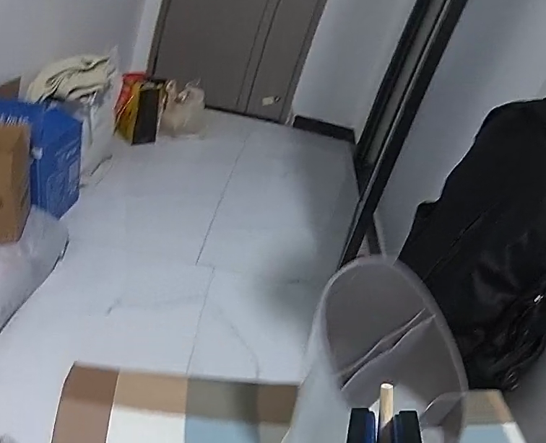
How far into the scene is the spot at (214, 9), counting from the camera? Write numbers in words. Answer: two hundred twenty-two centimetres
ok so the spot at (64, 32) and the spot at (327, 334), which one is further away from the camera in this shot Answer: the spot at (64, 32)
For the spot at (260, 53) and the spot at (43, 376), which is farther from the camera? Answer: the spot at (260, 53)
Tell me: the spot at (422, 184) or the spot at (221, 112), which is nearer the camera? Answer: the spot at (422, 184)
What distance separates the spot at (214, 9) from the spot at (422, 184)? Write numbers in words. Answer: one hundred sixty-six centimetres
